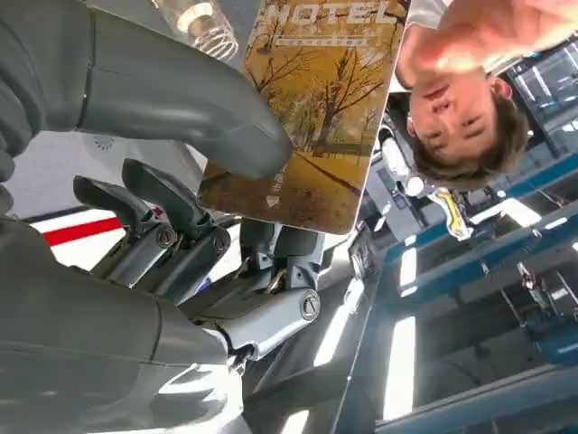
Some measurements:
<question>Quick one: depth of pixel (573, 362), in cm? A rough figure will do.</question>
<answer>189 centimeters</answer>
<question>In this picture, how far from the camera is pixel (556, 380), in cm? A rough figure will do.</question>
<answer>200 centimeters</answer>
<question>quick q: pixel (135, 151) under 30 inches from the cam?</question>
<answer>no</answer>
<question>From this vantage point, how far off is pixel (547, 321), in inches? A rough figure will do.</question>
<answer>76 inches</answer>
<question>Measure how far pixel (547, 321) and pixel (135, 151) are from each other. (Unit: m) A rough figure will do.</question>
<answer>2.06 meters</answer>
